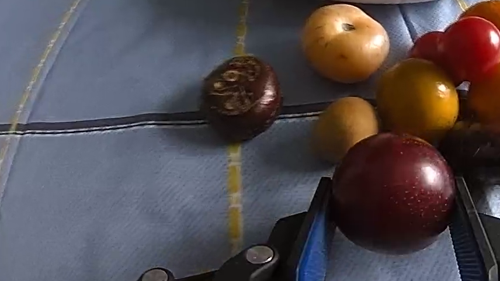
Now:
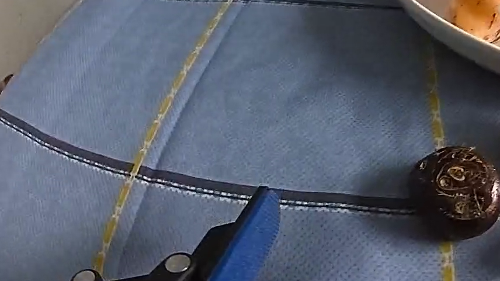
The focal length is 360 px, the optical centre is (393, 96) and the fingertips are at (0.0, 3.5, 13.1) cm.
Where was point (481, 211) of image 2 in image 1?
[249, 105]
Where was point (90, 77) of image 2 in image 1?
out of view
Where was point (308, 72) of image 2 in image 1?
[142, 25]
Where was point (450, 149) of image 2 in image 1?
[233, 59]
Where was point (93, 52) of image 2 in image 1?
out of view
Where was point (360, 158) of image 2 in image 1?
[170, 85]
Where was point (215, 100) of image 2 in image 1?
[70, 61]
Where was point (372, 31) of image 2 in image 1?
out of view
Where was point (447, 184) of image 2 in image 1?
[221, 86]
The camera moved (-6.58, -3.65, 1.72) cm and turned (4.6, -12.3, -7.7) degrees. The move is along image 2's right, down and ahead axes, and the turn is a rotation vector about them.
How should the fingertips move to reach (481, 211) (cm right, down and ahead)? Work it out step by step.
In image 1: (249, 105)
Lens distortion: too large to triangulate
Depth by eye ≈ 13.8 cm
Right of the camera ≈ 3.6 cm
Down from the camera ≈ 4.7 cm
Offset = (right, down, depth) − fingertips = (3.6, 4.7, 13.8) − (0.0, 3.5, 13.1) = (3.6, 1.2, 0.7) cm
Would closing now pinch that exact spot? maybe
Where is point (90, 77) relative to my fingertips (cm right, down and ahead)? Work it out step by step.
In image 1: out of view, so can't triangulate
Depth by eye ≈ 18.0 cm
Right of the camera ≈ -20.7 cm
Down from the camera ≈ -1.3 cm
Offset = (right, down, depth) − fingertips = (-20.7, -1.3, 18.0) − (0.0, 3.5, 13.1) = (-20.7, -4.8, 4.9) cm
Would closing now pinch that exact spot? no
